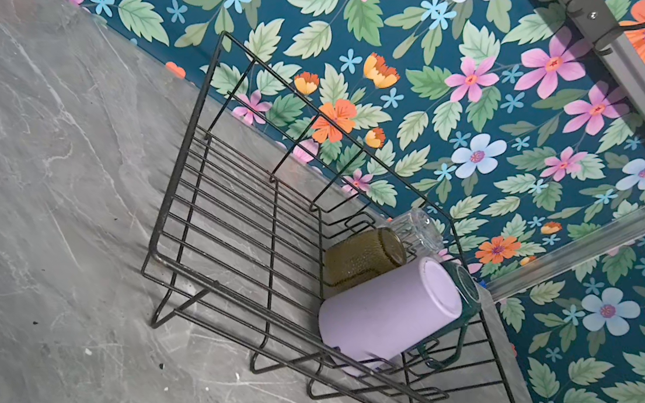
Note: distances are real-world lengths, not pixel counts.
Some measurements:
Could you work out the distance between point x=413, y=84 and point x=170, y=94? 0.375 meters
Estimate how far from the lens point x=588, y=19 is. 0.578 meters
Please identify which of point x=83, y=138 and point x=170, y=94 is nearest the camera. point x=83, y=138
